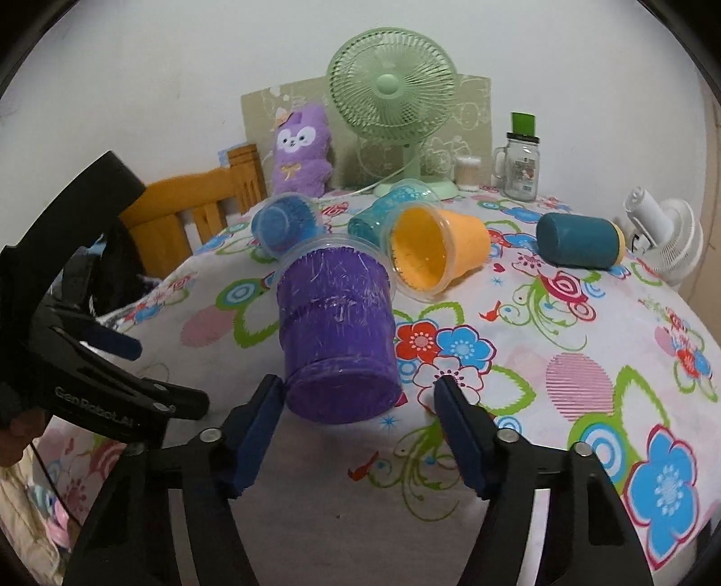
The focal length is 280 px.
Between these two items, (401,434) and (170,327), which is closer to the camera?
(401,434)

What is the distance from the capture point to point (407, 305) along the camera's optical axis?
0.22 m

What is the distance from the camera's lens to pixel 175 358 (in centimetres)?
18.5

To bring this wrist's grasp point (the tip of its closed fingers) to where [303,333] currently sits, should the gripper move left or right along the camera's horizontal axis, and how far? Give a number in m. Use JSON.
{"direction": "left", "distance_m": 0.024}

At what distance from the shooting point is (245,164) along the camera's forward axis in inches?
21.82

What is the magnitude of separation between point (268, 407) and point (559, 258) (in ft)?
0.97

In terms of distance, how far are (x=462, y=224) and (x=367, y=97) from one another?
0.999 feet

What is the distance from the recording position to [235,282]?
0.28 metres

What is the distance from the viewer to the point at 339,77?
1.095ft

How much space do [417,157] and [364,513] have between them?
0.54m

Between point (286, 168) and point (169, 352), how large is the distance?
1.506 feet

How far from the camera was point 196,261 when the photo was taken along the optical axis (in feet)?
1.14

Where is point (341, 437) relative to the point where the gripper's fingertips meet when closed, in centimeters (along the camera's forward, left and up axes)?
(0.0, 1.0, -2.9)

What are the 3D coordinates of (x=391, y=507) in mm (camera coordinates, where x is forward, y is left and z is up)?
(97, -15, -86)

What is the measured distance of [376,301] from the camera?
0.12 m

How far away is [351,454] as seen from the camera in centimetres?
12.2

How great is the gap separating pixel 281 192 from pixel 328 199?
0.378 feet

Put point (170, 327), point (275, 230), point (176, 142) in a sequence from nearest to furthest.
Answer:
point (170, 327) → point (275, 230) → point (176, 142)

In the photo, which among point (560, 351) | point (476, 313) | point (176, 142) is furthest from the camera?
point (176, 142)

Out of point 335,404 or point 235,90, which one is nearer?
point 335,404

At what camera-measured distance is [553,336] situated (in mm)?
167

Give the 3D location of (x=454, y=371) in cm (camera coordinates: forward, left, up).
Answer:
(15.7, -5.8, -3.8)

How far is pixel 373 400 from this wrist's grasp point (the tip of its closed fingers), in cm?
1.6

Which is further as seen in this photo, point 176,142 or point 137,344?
point 176,142

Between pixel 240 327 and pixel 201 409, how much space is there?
0.289 feet

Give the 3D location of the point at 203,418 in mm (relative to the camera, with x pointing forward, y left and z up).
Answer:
(141, 95, -67)

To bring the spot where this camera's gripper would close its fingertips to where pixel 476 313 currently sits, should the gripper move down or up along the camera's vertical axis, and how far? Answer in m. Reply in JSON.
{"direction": "up", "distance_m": 0.032}
